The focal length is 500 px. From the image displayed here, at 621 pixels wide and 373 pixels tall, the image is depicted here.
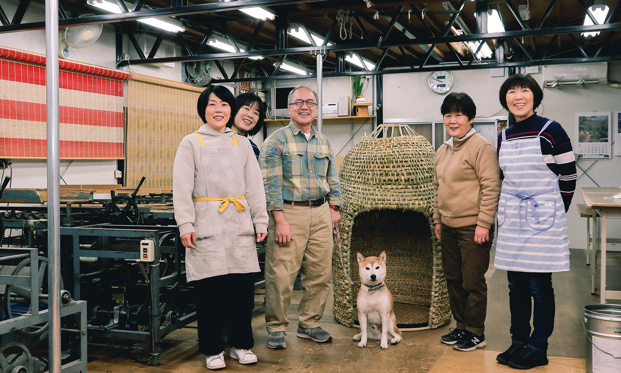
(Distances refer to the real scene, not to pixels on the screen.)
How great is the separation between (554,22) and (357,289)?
610 centimetres

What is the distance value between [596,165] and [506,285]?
15.0 feet

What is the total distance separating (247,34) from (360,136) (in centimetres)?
316

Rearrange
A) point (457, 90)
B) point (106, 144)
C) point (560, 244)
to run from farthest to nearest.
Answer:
1. point (457, 90)
2. point (106, 144)
3. point (560, 244)

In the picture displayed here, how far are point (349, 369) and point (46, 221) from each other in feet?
7.35

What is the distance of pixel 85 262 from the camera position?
12.6 feet

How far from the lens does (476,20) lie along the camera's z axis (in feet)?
20.9

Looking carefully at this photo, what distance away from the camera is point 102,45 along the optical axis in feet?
25.2

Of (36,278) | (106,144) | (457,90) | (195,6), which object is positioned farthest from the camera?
(457,90)

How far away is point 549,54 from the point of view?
988 cm

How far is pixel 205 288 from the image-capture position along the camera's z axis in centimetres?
296

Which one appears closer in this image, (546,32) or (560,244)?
(560,244)

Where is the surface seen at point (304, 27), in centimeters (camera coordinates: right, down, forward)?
(-8, -231, 728)

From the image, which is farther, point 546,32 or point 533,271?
point 546,32

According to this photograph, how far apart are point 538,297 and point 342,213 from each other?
1.54 m

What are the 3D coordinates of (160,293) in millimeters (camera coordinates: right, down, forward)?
(-1020, 732, 3414)

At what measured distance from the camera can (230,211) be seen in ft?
9.78

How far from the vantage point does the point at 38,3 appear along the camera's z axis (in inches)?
259

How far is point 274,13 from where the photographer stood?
271 inches

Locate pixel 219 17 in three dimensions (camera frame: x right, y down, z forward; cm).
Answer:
(-141, -262, 776)

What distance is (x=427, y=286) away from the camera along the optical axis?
4.62 m

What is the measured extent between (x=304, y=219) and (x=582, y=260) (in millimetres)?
5505

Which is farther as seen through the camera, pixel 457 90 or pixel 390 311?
pixel 457 90
